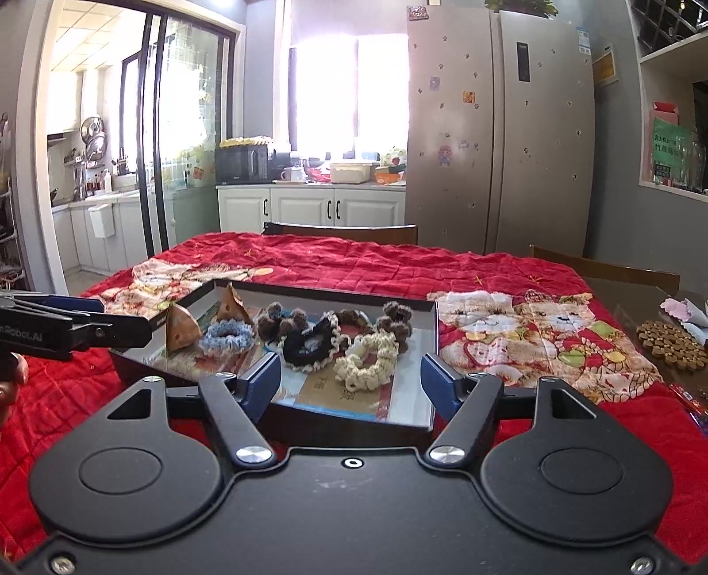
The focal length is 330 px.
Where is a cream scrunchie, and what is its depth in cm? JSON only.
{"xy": [350, 370], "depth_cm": 29.6}
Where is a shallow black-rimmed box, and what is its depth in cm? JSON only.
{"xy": [392, 424], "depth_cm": 20.6}
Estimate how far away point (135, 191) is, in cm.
242.6
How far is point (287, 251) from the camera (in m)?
0.70
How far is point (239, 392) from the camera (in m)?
0.09
